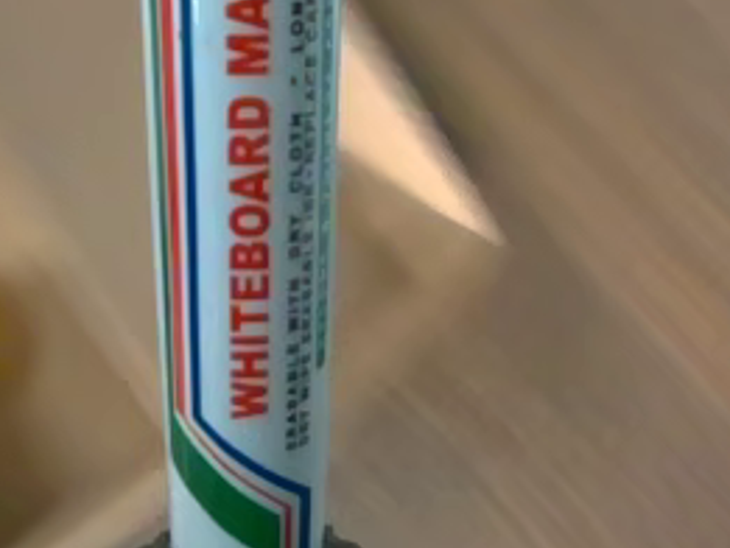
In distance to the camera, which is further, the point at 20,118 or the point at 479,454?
the point at 479,454

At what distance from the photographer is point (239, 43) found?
63mm

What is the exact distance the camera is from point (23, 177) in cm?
34.4

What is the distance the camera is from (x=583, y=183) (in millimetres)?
399

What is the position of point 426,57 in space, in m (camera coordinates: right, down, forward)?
(0.025, -0.091, 0.386)

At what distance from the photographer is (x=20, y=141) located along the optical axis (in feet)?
1.131

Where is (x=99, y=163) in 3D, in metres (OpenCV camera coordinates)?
(-0.106, -0.044, 0.351)

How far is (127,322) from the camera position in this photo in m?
0.350

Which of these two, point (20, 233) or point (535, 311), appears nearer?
point (20, 233)

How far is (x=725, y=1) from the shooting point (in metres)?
0.420

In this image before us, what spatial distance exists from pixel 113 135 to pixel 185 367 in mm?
301

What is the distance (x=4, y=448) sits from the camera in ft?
1.102

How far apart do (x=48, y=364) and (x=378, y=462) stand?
13.7 cm

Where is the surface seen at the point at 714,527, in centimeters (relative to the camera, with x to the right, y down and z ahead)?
(14.5, 10.6, 40.2)

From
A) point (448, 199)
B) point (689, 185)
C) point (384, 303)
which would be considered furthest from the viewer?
point (689, 185)

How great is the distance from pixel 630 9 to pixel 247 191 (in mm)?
380

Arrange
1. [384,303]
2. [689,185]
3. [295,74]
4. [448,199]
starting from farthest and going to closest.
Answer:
[689,185], [384,303], [448,199], [295,74]

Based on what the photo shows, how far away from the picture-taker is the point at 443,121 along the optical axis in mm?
386

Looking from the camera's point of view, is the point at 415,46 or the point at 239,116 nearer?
the point at 239,116

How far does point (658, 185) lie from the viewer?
1.334 feet

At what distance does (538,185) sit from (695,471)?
13.7 centimetres

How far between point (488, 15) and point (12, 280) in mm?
226
